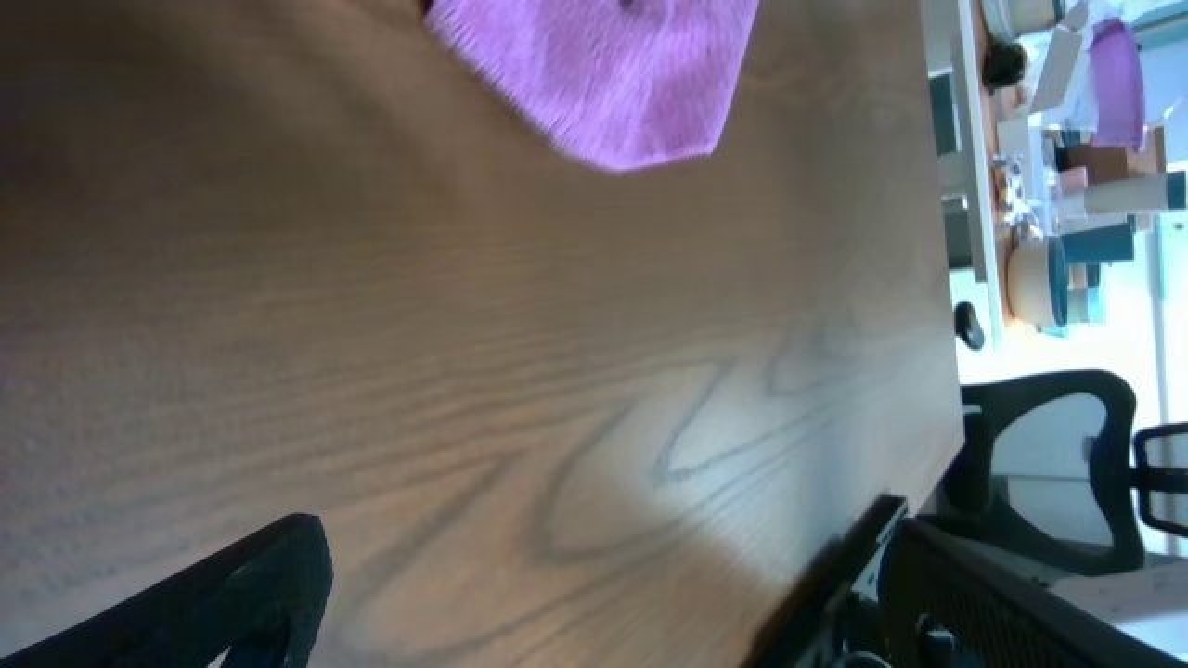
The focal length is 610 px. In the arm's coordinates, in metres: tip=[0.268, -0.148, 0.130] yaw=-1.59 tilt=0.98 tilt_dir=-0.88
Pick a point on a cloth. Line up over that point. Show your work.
Cloth: pixel (613, 71)
Going straight down, the gripper lands at: (259, 474)
Offset right in the picture ≈ 0.154 m
Offset up in the picture ≈ 0.198 m
Picture right, in the arm's axes = (cos(yaw), sin(yaw)) = (cos(-1.59), sin(-1.59)) = (-0.019, -1.000)
Picture up, in the arm's axes = (-sin(yaw), cos(yaw)) = (1.000, -0.019)
Move = offset right * picture right + offset up * picture up = 0.154 * (-0.019, -1.000) + 0.198 * (1.000, -0.019) = (0.195, -0.158) m
New position = tip + move = (0.268, -0.148) + (0.195, -0.158) = (0.463, -0.306) m
Length of the move = sqrt(0.195^2 + (-0.158)^2) = 0.251 m
Lined up to begin with (within 0.02 m)? 0.251 >= 0.02, so no
